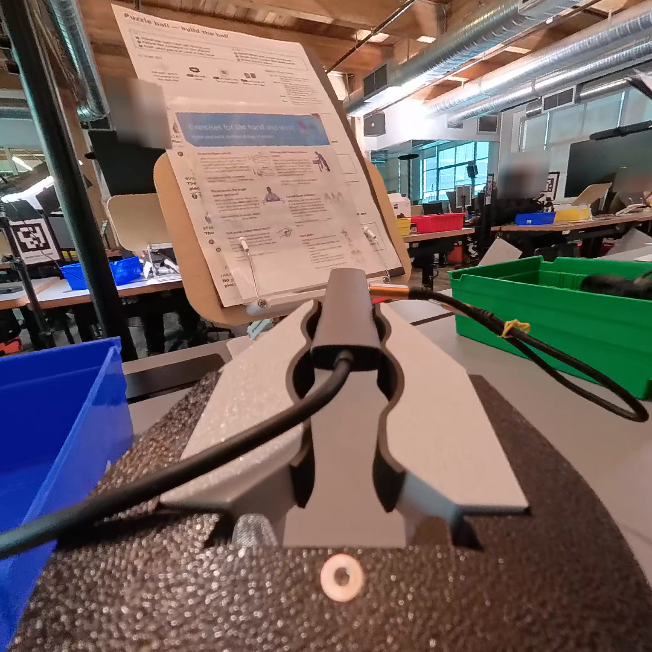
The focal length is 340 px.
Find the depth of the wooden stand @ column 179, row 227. 43.1 cm
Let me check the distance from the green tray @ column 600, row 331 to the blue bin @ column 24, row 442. 57.4 cm
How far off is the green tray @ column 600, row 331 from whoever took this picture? 33.9 cm
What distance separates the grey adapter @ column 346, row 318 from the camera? 12.7 cm
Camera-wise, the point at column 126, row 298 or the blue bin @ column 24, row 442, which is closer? The blue bin @ column 24, row 442
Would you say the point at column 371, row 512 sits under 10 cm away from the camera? No
